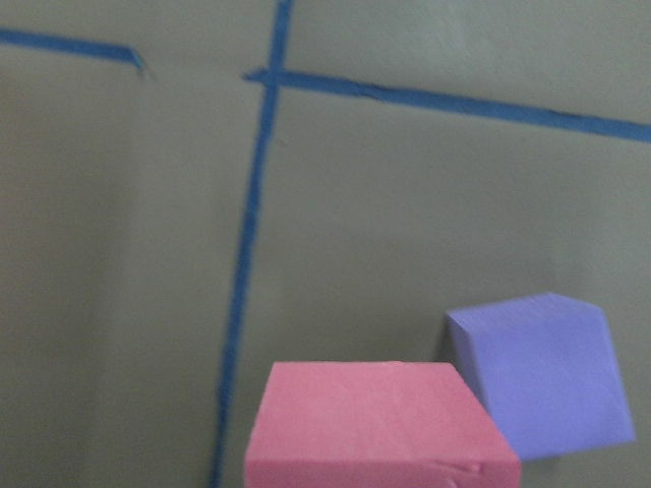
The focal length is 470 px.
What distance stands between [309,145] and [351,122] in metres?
0.028

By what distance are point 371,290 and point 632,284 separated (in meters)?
0.146

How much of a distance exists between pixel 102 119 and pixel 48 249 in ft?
0.291

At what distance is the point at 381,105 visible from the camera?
27.5 cm

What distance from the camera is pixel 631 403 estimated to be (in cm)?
26.6

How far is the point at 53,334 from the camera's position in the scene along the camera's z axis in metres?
0.296

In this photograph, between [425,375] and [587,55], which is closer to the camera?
[425,375]

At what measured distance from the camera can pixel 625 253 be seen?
265mm

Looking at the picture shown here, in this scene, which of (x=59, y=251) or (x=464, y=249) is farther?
(x=59, y=251)

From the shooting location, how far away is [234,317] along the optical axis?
28.5cm

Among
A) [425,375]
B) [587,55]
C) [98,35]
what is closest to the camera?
[425,375]

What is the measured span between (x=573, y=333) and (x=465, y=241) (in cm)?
8.1

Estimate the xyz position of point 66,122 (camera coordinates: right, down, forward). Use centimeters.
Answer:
(-16.2, -7.5, 29.3)

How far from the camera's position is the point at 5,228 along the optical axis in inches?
11.74

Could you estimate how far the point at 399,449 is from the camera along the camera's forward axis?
12.7cm

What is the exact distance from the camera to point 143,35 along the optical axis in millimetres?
287

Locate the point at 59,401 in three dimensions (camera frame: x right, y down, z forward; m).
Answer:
(-0.169, 0.100, 0.297)

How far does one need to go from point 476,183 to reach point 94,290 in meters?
0.241

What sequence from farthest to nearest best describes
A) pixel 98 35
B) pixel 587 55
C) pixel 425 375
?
pixel 98 35 > pixel 587 55 > pixel 425 375

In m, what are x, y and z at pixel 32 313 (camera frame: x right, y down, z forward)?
(-0.187, 0.045, 0.298)

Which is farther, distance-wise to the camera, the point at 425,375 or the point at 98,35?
the point at 98,35

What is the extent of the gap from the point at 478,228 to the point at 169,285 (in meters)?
0.188

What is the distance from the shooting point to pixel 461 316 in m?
0.252
